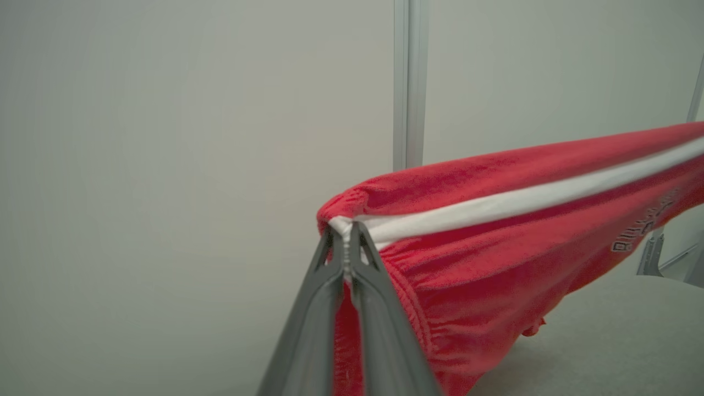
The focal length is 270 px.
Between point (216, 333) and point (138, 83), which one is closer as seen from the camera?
point (138, 83)

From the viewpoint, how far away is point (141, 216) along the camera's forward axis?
391mm

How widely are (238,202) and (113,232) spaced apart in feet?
0.593

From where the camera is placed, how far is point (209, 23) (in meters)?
0.361

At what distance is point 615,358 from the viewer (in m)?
0.306

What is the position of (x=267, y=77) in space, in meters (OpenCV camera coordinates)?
(-0.128, -0.200, 0.403)

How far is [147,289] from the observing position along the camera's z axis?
0.421 meters

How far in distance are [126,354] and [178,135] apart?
14.78 inches

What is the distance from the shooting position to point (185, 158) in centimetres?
39.3

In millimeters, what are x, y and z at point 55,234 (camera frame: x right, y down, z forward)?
(-416, 33, 359)

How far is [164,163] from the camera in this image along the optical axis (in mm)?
385

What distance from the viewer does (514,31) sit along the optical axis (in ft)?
1.746

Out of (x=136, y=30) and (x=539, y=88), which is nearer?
(x=136, y=30)

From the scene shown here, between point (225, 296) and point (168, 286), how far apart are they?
0.090 meters

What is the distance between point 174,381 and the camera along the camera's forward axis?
0.473m

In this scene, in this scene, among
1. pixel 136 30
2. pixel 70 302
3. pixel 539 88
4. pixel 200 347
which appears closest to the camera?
pixel 136 30

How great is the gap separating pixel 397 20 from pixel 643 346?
1.957 ft

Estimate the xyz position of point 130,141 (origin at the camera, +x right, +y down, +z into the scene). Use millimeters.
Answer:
(-307, -95, 363)

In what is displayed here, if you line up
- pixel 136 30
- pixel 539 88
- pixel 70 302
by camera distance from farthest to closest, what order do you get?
pixel 539 88 → pixel 70 302 → pixel 136 30

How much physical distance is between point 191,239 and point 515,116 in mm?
685

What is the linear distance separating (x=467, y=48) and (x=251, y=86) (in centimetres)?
40.6

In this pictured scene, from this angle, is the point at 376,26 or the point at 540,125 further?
the point at 540,125

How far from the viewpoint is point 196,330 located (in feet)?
1.522
